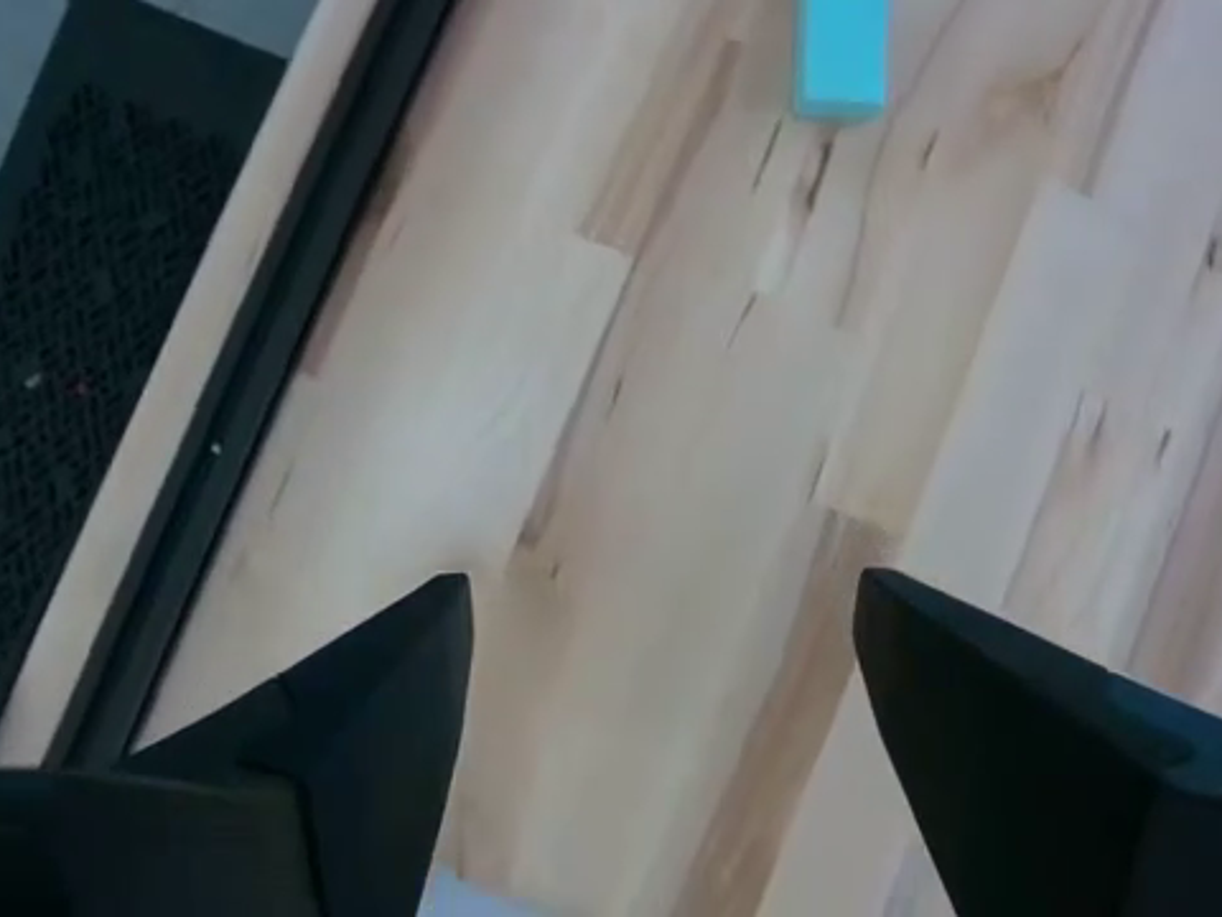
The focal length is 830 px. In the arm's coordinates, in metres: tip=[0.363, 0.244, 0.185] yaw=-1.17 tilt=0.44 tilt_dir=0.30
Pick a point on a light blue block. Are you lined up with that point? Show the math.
Light blue block: pixel (841, 85)
Where the gripper would land: (591, 567)
Error right in the picture ≈ 0.090 m
Error up in the picture ≈ 0.174 m
Picture right, in the arm's axes = (cos(yaw), sin(yaw)) = (cos(-1.17), sin(-1.17)) = (0.390, -0.921)
Picture up, in the arm's axes = (-sin(yaw), cos(yaw)) = (0.921, 0.390)
Move = error right * picture right + error up * picture up = 0.090 * (0.390, -0.921) + 0.174 * (0.921, 0.390) = (0.195, -0.015) m
New position = tip + move = (0.363, 0.244) + (0.195, -0.015) = (0.558, 0.229) m
Length of the move = sqrt(0.195^2 + (-0.015)^2) = 0.196 m
Lined up (within 0.02 m)? 0.196 >= 0.02, so no
